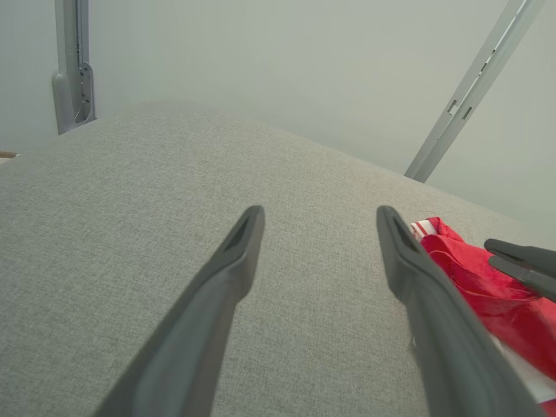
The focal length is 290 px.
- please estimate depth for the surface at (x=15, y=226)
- ~23.0 cm.
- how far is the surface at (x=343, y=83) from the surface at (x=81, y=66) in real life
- ~72.2 cm.
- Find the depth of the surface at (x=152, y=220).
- ~26.6 cm.
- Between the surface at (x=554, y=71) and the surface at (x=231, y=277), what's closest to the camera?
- The surface at (x=231, y=277).
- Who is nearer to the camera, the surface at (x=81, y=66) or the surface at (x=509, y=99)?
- The surface at (x=509, y=99).
